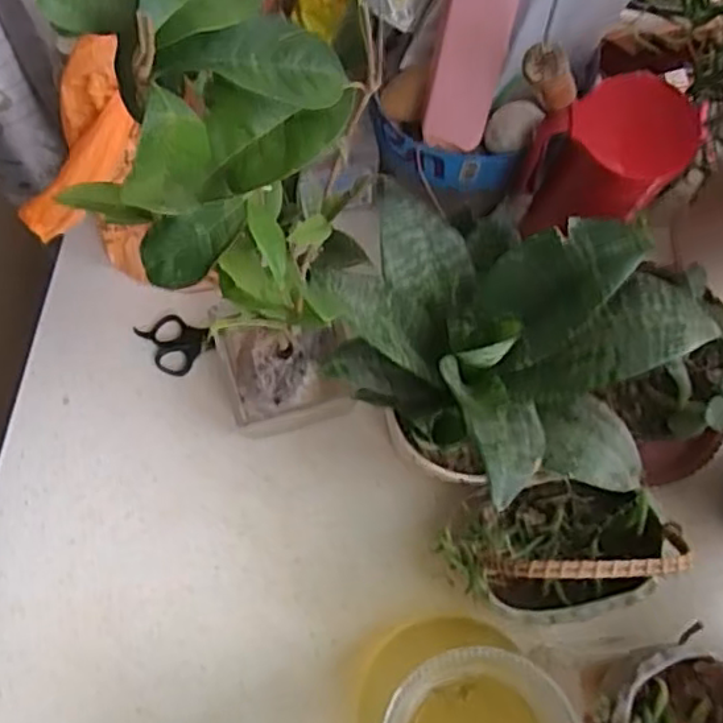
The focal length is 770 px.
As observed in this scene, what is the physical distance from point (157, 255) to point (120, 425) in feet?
1.25

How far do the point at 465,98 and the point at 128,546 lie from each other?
435 millimetres

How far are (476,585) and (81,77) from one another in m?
0.45

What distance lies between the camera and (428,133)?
0.56 metres

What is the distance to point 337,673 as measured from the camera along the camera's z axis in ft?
1.97

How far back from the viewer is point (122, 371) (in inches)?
25.89

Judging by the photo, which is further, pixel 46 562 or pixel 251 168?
pixel 46 562

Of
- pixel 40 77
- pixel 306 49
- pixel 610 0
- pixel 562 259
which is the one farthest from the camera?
pixel 40 77

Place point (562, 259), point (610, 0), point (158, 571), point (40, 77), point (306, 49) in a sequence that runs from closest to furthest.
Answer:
point (306, 49) → point (562, 259) → point (610, 0) → point (158, 571) → point (40, 77)

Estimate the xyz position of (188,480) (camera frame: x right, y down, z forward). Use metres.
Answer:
(-0.143, 0.097, 0.634)

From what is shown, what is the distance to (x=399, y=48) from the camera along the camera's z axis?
59.0cm

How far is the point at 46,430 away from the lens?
2.115 ft

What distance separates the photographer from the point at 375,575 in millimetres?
618

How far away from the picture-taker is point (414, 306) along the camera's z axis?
19.66 inches

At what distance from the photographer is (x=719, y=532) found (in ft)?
2.13

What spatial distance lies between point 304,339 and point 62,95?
242 mm

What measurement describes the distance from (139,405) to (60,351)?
8.8 cm

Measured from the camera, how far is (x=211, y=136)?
27.3cm

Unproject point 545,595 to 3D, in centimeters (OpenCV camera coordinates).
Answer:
(13.3, 17.0, 58.6)

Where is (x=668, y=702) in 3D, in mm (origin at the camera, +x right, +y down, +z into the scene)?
(172, 191, 460)

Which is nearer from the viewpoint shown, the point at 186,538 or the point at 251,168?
the point at 251,168

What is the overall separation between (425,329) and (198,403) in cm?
24.4

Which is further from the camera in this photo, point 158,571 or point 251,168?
point 158,571
